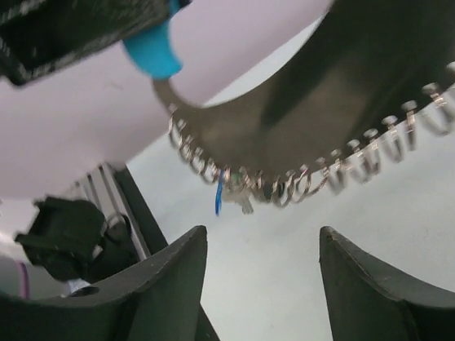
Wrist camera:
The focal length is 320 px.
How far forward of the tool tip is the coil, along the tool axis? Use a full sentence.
To be level with the coil, the gripper must still advance 30 mm.

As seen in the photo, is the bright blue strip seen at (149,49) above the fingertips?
Yes.

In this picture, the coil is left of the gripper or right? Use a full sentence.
Relative to the end effector, the coil falls on the right.

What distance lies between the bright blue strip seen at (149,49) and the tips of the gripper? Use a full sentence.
The gap between the jaw tips and the bright blue strip seen at (149,49) is about 95 mm.

